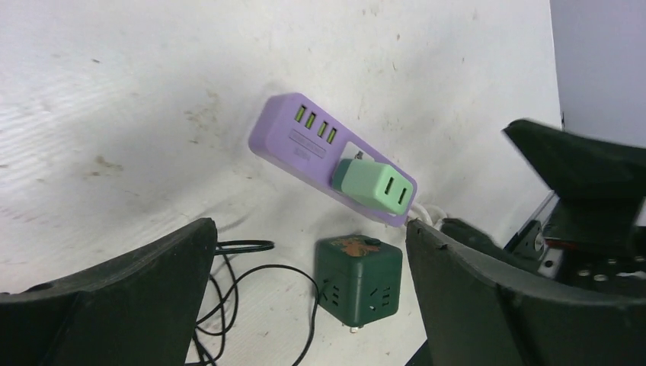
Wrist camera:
Prompt: If y increases upward from the bottom of the image, is the y of the purple USB block at (299, 139) minus the y of the dark green cube socket at (357, 276) positive or negative?
a) positive
b) negative
Response: a

Prompt: If the picture loses rows of pixels from its top, does the dark green cube socket at (357, 276) outlast the mint-green block plug at (369, 181)?
a) yes
b) no
Response: a

